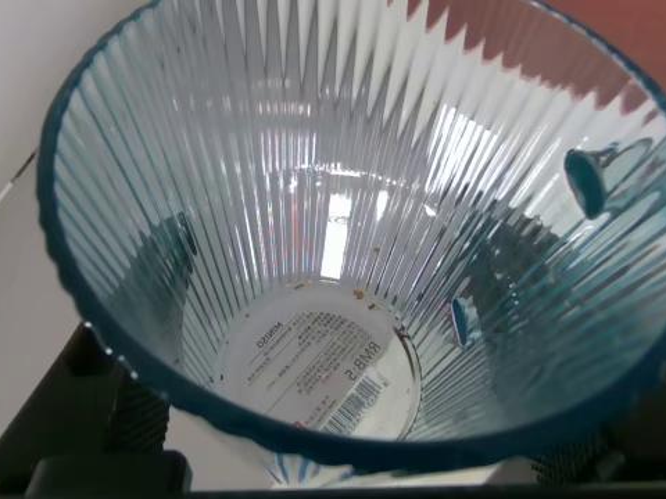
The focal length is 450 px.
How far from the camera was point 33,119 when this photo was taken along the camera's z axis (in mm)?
398

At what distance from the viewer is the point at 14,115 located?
0.376 m

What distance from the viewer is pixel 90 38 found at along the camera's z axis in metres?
0.395

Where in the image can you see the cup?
[366,237]

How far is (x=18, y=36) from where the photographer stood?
330mm

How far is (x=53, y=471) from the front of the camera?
0.057 meters

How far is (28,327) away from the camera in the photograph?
368mm

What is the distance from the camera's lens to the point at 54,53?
1.217 ft
